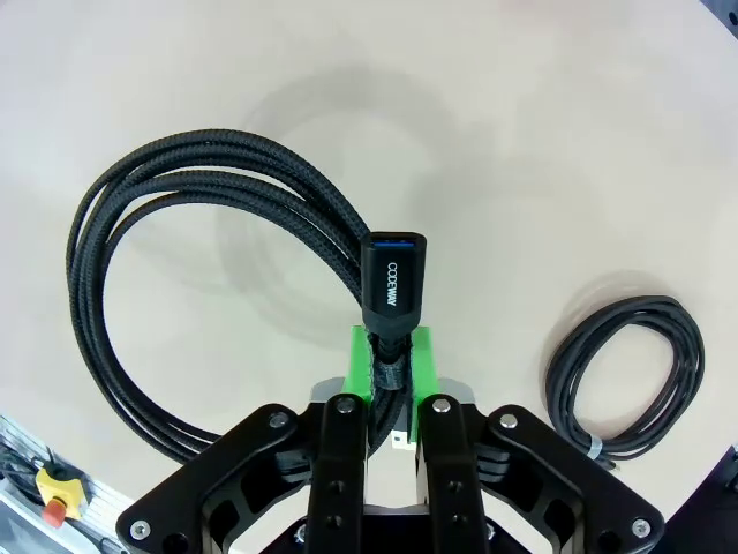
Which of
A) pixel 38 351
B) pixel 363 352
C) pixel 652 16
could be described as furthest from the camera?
pixel 38 351

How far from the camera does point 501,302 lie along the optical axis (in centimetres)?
24.7

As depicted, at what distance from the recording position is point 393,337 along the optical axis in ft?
0.437

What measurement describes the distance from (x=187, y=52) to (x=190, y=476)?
0.761 feet

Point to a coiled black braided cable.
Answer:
(186,278)

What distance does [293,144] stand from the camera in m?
0.223

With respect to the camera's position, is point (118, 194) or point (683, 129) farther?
point (683, 129)

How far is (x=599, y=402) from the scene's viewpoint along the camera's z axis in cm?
26.8

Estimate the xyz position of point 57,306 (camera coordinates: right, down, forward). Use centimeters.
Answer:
(-24.8, 1.5, 26.3)

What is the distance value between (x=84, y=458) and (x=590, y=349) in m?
0.446

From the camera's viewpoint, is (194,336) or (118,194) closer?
(118,194)

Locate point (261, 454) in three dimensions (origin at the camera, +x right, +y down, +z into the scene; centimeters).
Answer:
(-2.7, 4.1, 9.4)

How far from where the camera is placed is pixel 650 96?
0.656 feet

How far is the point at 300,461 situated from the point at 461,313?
16.8cm

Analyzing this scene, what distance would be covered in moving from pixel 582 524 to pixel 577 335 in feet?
0.629

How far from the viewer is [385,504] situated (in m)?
0.303

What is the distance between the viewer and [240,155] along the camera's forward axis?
134 millimetres

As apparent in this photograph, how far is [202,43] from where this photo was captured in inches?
8.03
